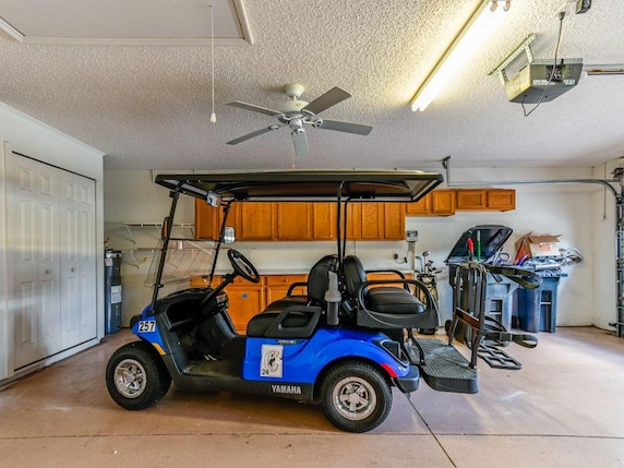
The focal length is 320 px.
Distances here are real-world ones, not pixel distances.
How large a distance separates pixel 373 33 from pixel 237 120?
184 cm

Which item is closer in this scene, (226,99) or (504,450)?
(504,450)

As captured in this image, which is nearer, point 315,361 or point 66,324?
point 315,361

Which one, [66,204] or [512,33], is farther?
[66,204]

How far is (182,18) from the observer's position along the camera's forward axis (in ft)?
6.45

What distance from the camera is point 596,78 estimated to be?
2619mm

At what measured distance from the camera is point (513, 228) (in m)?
5.60

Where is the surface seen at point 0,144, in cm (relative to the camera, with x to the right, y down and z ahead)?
(-301, -87, 318)

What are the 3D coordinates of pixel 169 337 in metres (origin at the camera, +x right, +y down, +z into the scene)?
(-1.15, 0.84, 2.63)

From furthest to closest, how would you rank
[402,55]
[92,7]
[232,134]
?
[232,134] → [402,55] → [92,7]

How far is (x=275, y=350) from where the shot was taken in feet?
7.97

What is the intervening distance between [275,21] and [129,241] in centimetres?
501

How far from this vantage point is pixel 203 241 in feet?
18.5

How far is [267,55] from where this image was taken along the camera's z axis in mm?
2335

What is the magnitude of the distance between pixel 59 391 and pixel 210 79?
10.4 ft

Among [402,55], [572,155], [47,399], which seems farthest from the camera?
[572,155]

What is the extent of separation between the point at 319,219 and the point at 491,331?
3.36 metres

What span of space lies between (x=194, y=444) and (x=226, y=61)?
2.75 meters

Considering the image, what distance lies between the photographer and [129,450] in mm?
2160

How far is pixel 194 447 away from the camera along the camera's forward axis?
7.17 ft

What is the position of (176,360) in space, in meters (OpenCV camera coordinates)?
(-1.09, 1.02, 2.61)

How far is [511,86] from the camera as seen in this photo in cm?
237

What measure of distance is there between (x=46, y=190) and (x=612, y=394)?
6.17m
